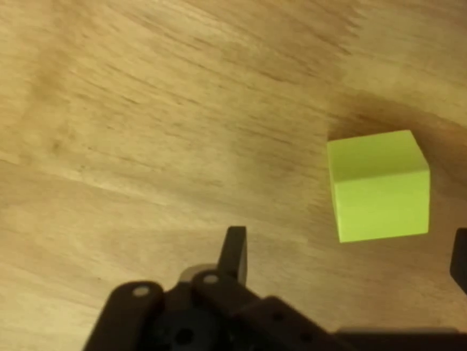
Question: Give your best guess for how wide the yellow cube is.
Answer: 3.5 centimetres

